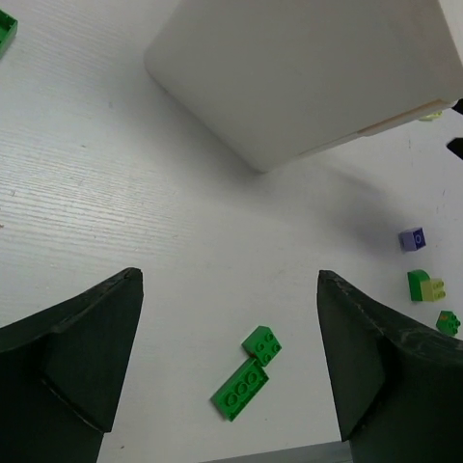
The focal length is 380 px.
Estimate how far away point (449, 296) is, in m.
0.683
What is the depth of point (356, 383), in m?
0.097
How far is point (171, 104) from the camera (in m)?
0.409
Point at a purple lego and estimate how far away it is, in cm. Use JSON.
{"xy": [410, 238], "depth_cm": 60.4}
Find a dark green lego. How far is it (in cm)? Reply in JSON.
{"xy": [262, 346], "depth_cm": 42.2}
